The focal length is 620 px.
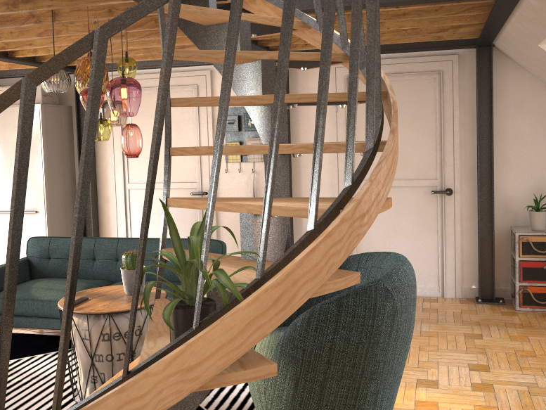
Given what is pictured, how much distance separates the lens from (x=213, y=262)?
2.31 meters

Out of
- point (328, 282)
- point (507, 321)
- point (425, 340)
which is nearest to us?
point (328, 282)

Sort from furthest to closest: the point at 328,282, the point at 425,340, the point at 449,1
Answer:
the point at 425,340
the point at 449,1
the point at 328,282

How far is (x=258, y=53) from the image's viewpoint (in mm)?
3026

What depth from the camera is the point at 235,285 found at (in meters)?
2.04

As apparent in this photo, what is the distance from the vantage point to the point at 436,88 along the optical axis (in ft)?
19.2

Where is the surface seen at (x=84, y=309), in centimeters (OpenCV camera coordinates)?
(-112, 62, 374)

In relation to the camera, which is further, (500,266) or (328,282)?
(500,266)

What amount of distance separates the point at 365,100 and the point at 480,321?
10.2 feet

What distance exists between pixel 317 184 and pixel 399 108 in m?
4.09

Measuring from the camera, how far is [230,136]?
6.42 m

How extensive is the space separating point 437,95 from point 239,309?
4.48 meters

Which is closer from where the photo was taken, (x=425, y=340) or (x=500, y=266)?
(x=425, y=340)

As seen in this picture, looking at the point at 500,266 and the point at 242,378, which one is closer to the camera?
the point at 242,378

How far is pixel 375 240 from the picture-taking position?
6.17 meters

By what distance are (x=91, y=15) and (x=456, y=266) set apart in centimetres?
400

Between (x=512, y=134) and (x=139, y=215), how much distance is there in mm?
3890

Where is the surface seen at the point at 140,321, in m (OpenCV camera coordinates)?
(-0.80, 0.70, 3.77)

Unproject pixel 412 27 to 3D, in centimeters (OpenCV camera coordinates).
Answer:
(104, -133, 461)

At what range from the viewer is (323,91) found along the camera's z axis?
213cm

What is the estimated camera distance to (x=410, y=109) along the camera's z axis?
5.93 meters

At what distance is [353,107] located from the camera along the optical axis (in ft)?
7.45

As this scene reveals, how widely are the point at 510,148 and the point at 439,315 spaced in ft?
5.53
